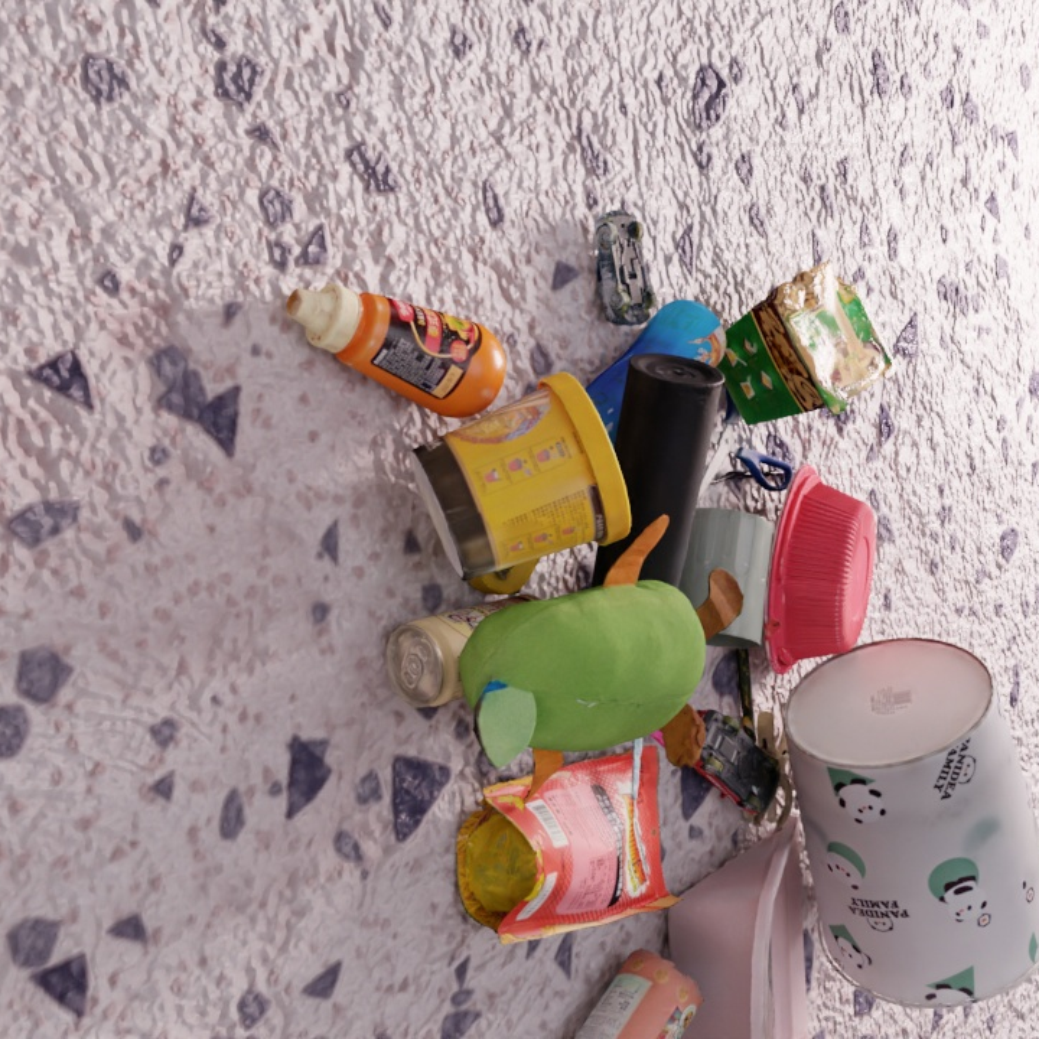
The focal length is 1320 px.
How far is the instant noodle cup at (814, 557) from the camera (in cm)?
118.1
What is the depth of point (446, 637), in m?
0.870
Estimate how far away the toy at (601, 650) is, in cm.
89.1
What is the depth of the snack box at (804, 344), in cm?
113.3
